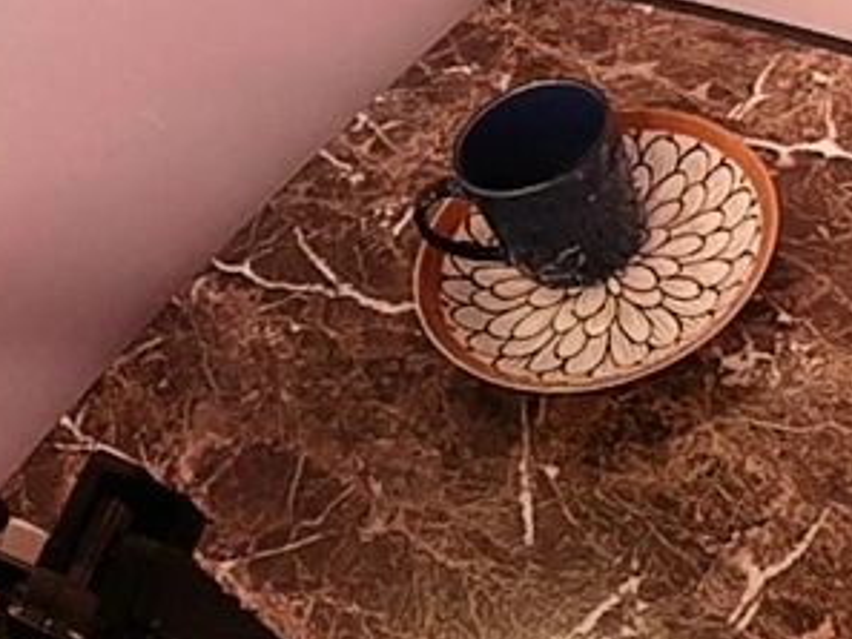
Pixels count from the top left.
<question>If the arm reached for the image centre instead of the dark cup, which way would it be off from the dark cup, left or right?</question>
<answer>Left</answer>
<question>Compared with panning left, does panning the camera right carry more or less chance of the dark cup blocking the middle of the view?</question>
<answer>More</answer>
